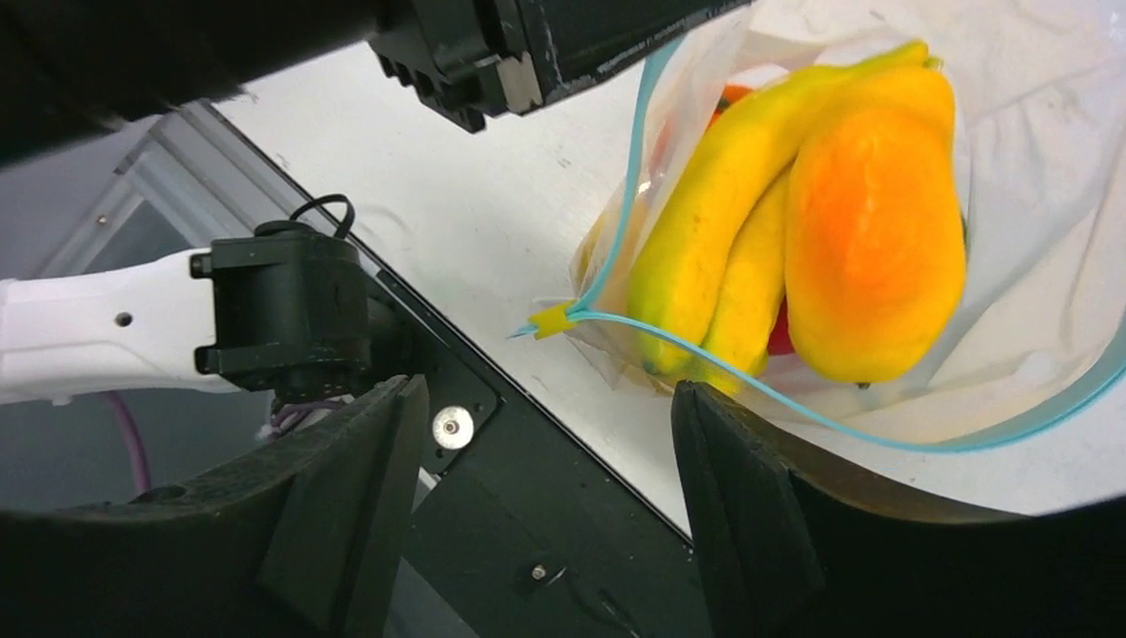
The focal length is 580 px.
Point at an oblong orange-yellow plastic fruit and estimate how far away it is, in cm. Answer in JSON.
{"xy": [874, 219], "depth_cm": 19.2}
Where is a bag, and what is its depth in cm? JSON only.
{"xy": [1025, 358], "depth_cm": 33.2}
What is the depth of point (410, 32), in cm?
10.4
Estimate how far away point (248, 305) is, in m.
0.275
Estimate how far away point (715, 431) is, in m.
0.111
